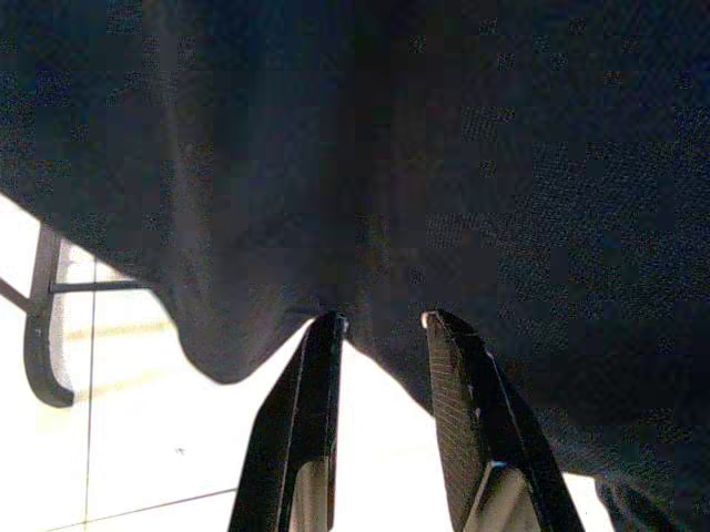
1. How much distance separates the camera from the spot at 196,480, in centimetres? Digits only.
72.7
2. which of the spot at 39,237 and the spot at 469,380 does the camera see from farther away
spot at 39,237
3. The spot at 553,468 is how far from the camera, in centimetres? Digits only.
6.8
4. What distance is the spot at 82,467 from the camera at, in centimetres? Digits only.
70.5
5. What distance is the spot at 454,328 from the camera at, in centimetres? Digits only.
9.4
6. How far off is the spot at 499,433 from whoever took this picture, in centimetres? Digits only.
7.1
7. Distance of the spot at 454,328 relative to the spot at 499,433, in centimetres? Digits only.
2.7
